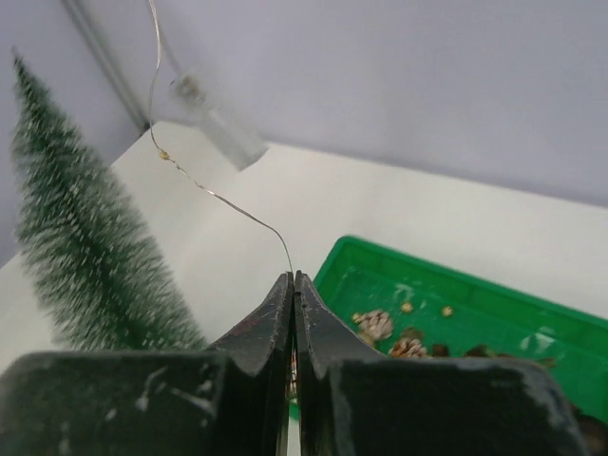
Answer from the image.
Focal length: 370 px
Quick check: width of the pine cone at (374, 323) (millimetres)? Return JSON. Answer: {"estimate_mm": 41}
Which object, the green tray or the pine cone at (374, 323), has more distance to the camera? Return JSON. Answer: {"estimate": "green tray"}
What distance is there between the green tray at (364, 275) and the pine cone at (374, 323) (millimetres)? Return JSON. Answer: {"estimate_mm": 95}
